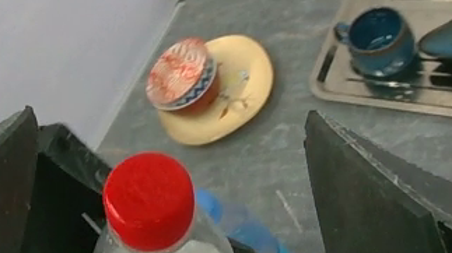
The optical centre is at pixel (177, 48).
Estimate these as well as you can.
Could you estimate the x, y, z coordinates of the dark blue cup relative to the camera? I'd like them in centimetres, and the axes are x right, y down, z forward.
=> 27.8, -0.7, 74.7
